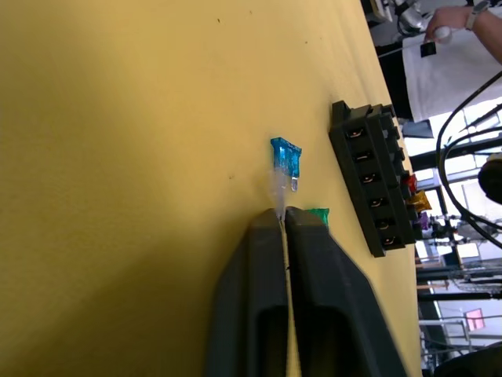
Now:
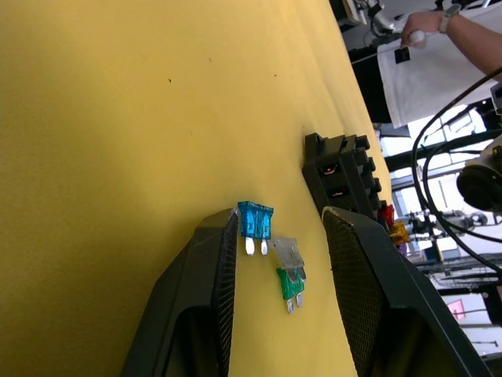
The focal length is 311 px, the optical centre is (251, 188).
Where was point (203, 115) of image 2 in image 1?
[244, 58]
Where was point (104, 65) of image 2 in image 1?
out of view
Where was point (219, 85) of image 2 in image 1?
[257, 36]
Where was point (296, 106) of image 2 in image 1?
[325, 76]
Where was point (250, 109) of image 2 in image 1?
[284, 65]
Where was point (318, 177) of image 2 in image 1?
[344, 141]
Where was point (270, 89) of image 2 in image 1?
[301, 54]
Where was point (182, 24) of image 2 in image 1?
out of view
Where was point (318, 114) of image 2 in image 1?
[345, 89]
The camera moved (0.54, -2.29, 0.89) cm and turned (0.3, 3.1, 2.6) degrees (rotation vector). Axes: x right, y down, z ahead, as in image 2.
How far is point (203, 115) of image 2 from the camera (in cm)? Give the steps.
Same point in image 1: (244, 58)
Lens distortion: small
Corrected for the turn = (244, 58) rotated by (-0.3, -3.1, -2.6) degrees = (221, 60)
Disparity in y = 60 − 115 = -55 px
Pixels from centre = 60 − 188 = -128 px
Depth = (focal length × move down − pixels from centre × move ahead) ÷ disparity = (311 × (-2.29) − (-128) × 0.89) ÷ (-55) = (-712.19 − (-113.92)) ÷ (-55) = -598.27 ÷ (-55) = 10.9 cm
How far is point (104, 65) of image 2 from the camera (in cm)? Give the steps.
Same point in image 1: out of view, so can't triangulate
Depth by eye ≈ 7.7 cm
